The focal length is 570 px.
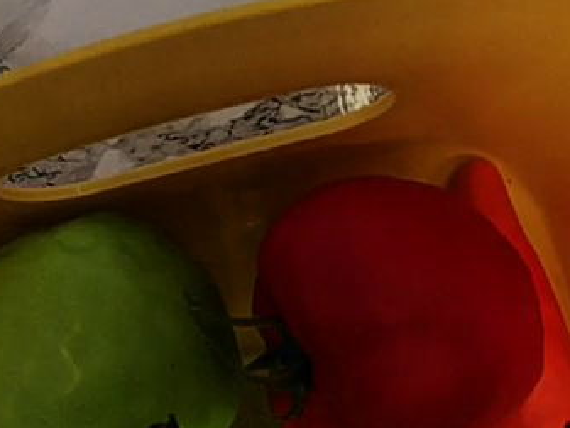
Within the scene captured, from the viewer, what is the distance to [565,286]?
0.163 meters

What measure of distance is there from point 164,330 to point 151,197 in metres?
0.039

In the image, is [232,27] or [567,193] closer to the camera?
[232,27]

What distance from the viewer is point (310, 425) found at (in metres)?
0.124

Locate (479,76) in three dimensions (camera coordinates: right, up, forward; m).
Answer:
(0.035, 0.025, 0.097)

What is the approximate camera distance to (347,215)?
12.0 cm

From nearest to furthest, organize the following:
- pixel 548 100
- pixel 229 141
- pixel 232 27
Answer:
pixel 232 27, pixel 548 100, pixel 229 141

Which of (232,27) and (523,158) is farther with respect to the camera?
(523,158)

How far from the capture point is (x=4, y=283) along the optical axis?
4.65 inches

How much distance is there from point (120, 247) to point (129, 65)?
64 millimetres

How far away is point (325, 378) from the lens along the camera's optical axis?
0.383ft

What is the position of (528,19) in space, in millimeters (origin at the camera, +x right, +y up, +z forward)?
(34, 27, 72)

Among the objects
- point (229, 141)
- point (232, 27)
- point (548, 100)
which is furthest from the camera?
point (229, 141)

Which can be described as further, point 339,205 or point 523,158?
point 523,158

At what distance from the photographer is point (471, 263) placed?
0.116m

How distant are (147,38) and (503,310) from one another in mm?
91

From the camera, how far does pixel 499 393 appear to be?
0.115 meters

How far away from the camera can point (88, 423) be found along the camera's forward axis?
11.3 centimetres

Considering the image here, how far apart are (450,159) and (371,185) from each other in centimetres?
5.5

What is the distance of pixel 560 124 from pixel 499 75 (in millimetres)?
31

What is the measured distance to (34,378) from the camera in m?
0.112

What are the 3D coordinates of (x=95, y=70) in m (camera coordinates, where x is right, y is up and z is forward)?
(-0.025, 0.018, 0.071)

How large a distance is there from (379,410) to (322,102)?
105 millimetres
